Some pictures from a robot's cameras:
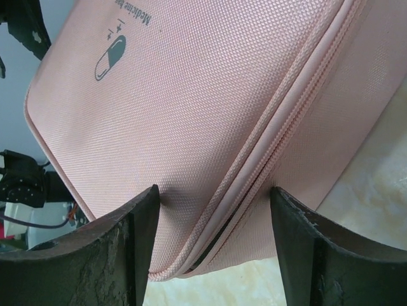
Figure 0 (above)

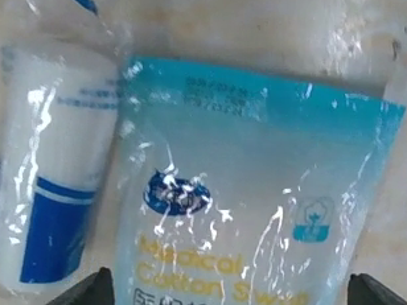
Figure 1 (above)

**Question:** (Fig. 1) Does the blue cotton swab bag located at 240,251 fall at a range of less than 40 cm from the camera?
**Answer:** yep

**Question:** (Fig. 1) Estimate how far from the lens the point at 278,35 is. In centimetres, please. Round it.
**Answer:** 19 cm

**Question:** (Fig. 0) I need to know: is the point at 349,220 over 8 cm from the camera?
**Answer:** yep

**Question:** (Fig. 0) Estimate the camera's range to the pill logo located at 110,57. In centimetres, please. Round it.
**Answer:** 19 cm

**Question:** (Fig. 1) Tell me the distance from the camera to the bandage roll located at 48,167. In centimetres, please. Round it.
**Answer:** 18 cm

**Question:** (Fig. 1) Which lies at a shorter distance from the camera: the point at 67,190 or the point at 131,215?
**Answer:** the point at 67,190

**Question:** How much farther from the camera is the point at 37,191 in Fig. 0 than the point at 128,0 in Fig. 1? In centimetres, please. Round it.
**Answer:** 32 cm

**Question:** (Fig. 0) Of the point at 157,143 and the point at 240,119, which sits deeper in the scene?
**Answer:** the point at 157,143

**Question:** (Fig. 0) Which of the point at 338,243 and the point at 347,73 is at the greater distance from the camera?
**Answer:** the point at 347,73

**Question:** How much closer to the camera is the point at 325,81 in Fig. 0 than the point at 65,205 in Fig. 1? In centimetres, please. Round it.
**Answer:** 7 cm

